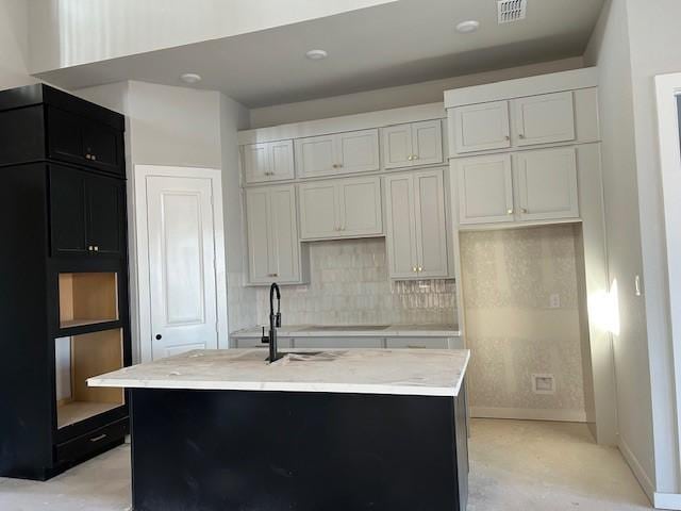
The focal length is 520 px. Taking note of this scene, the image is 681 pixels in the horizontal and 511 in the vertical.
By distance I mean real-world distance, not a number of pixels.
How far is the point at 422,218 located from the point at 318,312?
140 centimetres

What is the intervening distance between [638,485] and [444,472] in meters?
1.53

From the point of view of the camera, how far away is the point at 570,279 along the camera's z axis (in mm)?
4277

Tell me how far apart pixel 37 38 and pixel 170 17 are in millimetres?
1227

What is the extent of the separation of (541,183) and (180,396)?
2874mm

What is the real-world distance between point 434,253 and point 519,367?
123 cm

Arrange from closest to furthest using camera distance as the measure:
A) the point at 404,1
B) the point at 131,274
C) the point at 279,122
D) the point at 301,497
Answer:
the point at 301,497 < the point at 404,1 < the point at 131,274 < the point at 279,122

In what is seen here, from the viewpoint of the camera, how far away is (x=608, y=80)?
340 centimetres

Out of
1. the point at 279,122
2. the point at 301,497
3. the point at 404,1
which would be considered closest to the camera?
the point at 301,497

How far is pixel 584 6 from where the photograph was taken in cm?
338

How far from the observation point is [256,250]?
485cm

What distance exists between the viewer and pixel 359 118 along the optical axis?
178 inches

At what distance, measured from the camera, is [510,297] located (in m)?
4.45

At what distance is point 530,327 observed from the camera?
4.38m

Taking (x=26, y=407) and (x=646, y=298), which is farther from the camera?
(x=26, y=407)

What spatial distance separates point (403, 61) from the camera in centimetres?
418

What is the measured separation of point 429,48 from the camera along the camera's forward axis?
395 centimetres

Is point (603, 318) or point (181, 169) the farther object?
point (181, 169)

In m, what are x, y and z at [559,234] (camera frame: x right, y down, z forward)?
(1.83, -0.17, 4.31)

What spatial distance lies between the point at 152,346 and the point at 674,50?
4.08 m

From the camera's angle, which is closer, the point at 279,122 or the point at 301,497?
the point at 301,497

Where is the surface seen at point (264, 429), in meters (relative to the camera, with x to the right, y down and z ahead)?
(-0.37, 0.85, 2.53)

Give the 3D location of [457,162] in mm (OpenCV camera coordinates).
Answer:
(903, -722, 4004)
